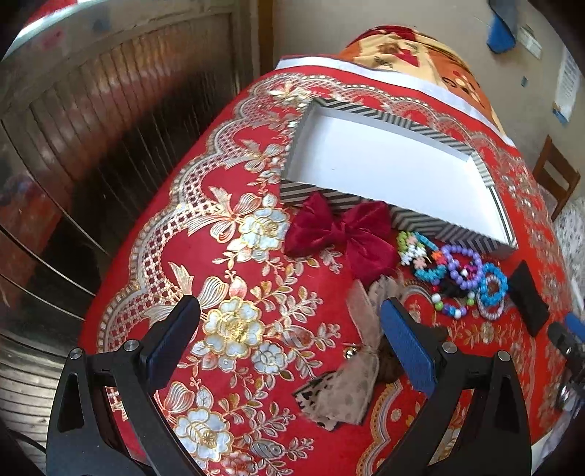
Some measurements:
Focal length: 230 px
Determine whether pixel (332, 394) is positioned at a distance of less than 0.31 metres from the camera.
yes
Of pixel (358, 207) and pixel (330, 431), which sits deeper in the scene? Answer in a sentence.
The farther one is pixel (358, 207).
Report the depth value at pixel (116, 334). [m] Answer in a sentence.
Pixel (116, 334) sits about 0.162 metres away.
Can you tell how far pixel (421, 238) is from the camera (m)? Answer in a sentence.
It's about 0.209 metres away.
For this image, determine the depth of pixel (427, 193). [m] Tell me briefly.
Depth: 0.266 metres.
